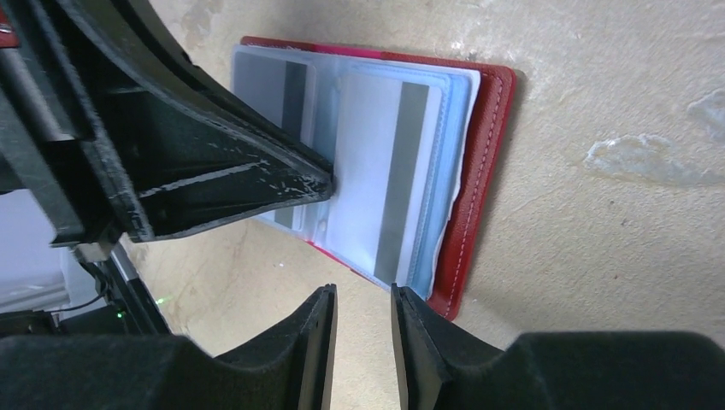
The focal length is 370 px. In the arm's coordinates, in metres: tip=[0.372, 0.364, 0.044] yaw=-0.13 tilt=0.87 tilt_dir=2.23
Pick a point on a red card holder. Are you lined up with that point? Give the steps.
Red card holder: pixel (492, 107)
Where the gripper would land, going straight down: (394, 261)
Offset right in the picture: about 0.037 m
Offset up in the picture: about 0.064 m
Picture right, in the arm's axes = (cos(yaw), sin(yaw)) = (cos(-0.13), sin(-0.13)) = (0.992, -0.130)
Picture up, in the arm's axes = (-sin(yaw), cos(yaw)) = (0.130, 0.992)
Move = offset right * picture right + offset up * picture up = 0.037 * (0.992, -0.130) + 0.064 * (0.130, 0.992) = (0.045, 0.059) m
Target = tip + move = (0.372, 0.364) + (0.045, 0.059) = (0.417, 0.423) m
Length of the move = sqrt(0.045^2 + 0.059^2) = 0.074 m
Lined up (within 0.02 m)? 0.074 >= 0.02, so no
